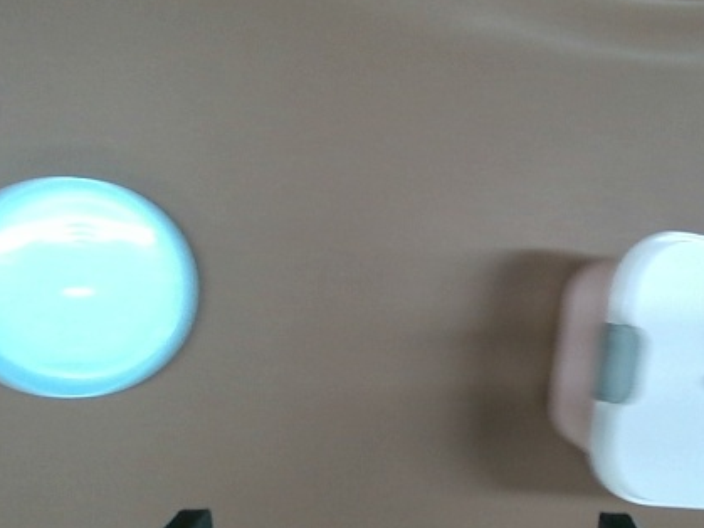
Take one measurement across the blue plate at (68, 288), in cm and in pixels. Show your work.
Actual size ≈ 18.6 cm
Edges: (68, 177), (68, 397)
Size in pixels = 397 - 177 = 220 px
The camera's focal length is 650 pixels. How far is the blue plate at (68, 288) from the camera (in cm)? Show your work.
Depth = focal length * actual size / size in pixels = 650 * 18.6 / 220 = 55.0 cm
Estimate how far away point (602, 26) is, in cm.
68.9
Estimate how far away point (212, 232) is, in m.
0.59
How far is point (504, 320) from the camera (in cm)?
67.5
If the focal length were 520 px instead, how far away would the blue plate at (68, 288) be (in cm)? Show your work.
Depth = focal length * actual size / size in pixels = 520 * 18.6 / 220 = 44.0 cm
